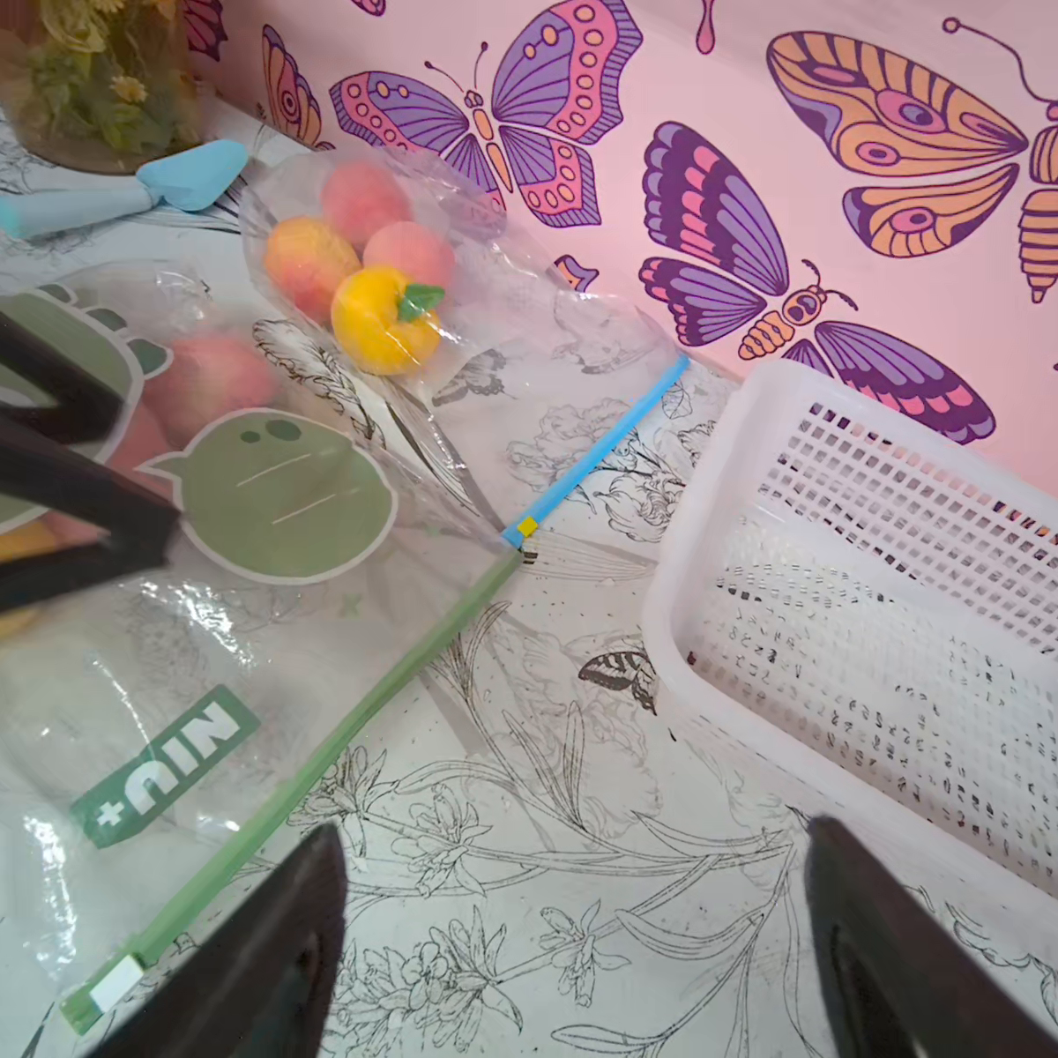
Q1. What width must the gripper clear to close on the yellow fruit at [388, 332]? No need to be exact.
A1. 73 mm

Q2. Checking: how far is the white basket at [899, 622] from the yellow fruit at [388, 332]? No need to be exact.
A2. 417 mm

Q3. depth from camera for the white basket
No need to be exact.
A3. 441 mm

